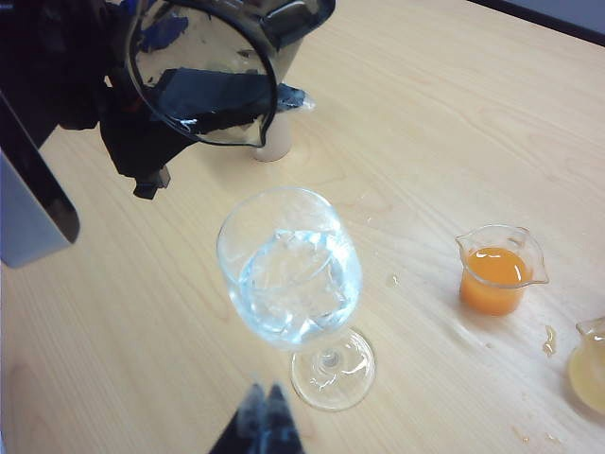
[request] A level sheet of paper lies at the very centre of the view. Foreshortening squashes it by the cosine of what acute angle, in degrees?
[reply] 38
